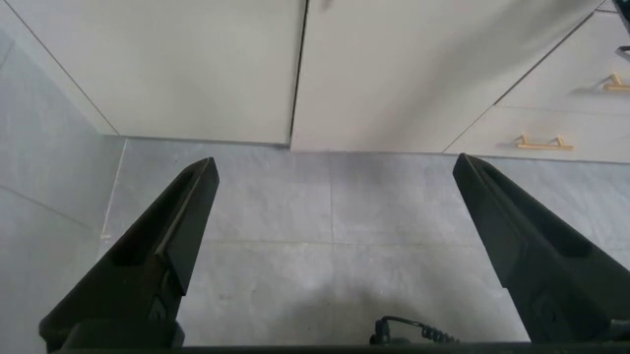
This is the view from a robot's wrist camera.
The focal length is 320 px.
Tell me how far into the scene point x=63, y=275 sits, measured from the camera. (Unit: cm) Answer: 60.4 cm from the camera.
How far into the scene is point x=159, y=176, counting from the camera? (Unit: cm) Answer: Close to 81.8 cm.
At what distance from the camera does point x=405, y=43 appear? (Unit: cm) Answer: Depth: 50.8 cm.
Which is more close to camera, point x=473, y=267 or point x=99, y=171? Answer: Point x=99, y=171 is the nearer one.
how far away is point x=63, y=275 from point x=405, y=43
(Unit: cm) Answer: Best guess: 74.5 cm.
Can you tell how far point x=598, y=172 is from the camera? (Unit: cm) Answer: Roughly 109.0 cm from the viewpoint.
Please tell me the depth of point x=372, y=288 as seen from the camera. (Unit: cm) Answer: Roughly 78.6 cm from the viewpoint.
